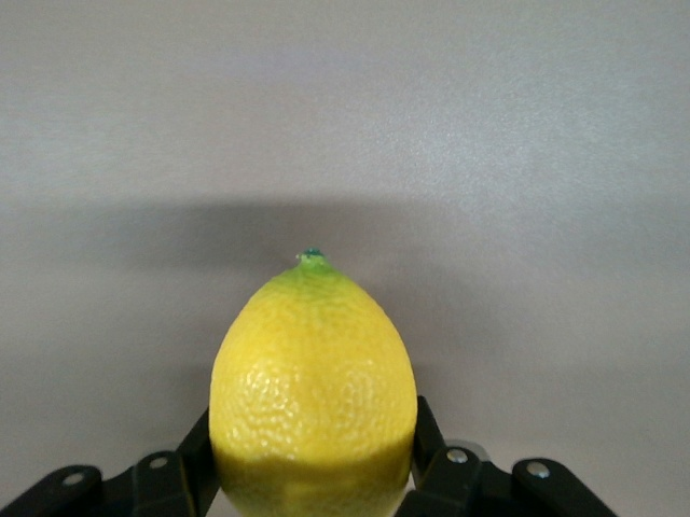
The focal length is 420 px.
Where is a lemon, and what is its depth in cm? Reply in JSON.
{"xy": [313, 404], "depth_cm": 10.4}
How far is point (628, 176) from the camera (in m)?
0.161
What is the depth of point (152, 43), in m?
0.164
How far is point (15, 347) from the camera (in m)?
0.191
